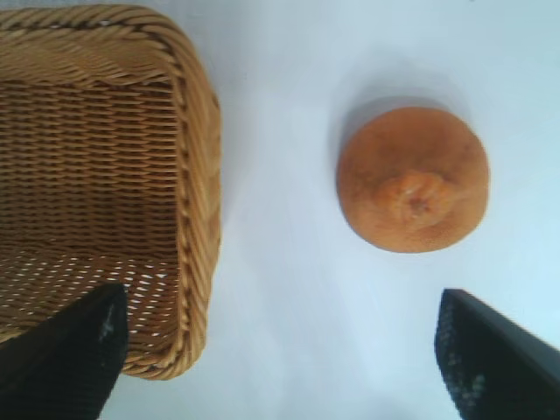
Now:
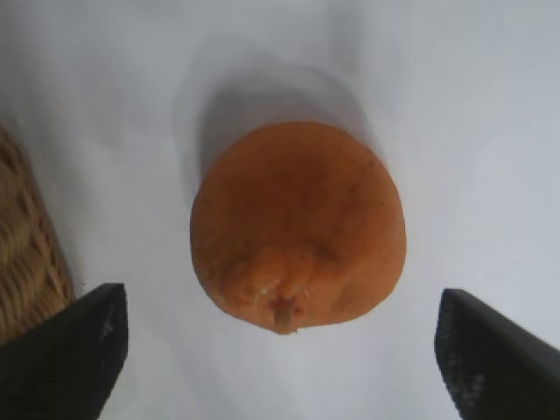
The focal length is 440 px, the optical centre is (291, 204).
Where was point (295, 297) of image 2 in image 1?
[428, 198]
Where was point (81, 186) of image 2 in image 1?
[250, 139]
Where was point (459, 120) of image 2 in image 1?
[535, 123]
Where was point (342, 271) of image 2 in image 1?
[458, 191]
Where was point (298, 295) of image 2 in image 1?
[430, 198]
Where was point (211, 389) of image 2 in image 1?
[300, 320]
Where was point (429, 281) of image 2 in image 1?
[495, 243]
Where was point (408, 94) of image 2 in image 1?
[502, 100]
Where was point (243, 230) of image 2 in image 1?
[392, 160]
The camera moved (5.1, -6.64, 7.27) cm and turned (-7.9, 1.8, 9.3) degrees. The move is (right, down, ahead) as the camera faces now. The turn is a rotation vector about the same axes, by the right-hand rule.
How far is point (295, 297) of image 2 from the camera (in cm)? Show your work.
Same point in image 1: (428, 198)
Lens distortion: small
Without the rotation = (428, 198) rotated by (7.9, -1.8, -9.3) degrees = (407, 116)
Shift in y = 116 − 297 = -181 px
Pixels from centre = 116 − 204 = -88 px
Depth = (focal length × move down − pixels from centre × move ahead) ÷ shift = (440 × (-6.64) − (-88) × 7.27) ÷ (-181) = (-2921.6 − (-639.76)) ÷ (-181) = -2281.84 ÷ (-181) = 12.6 cm
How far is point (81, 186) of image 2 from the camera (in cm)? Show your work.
Same point in image 1: (250, 139)
Lens distortion: small
Without the rotation = (250, 139) rotated by (7.9, -1.8, -9.3) degrees = (219, 84)
Shift in x = 219 − 81 = 138 px
Pixels from centre = 219 − 291 = -72 px
Depth = (focal length × move right − pixels from centre × move ahead) ÷ shift = (440 × 5.1 − (-72) × 7.27) ÷ 138 = (2244 − (-523.44)) ÷ 138 = 2767.44 ÷ 138 = 20.1 cm
